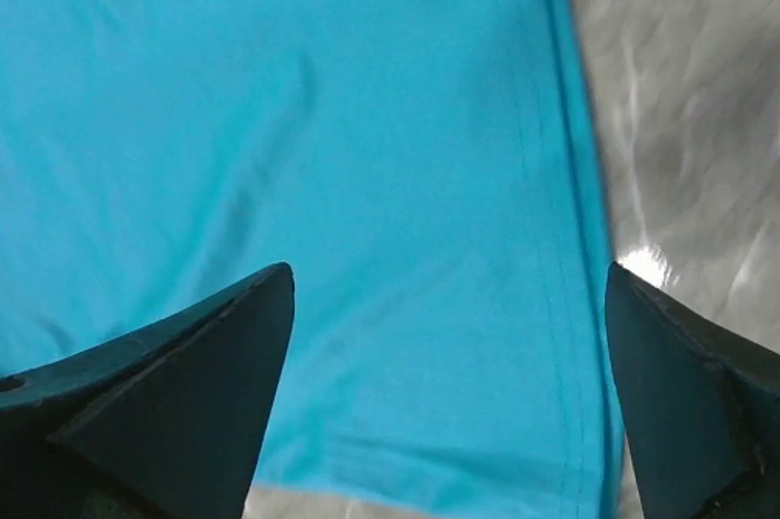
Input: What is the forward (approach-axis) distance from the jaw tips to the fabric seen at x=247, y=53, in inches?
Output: 4.8 in
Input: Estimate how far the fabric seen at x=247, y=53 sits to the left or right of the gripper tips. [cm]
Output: left: 8.4 cm
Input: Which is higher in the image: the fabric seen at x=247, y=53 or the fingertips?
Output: the fabric seen at x=247, y=53
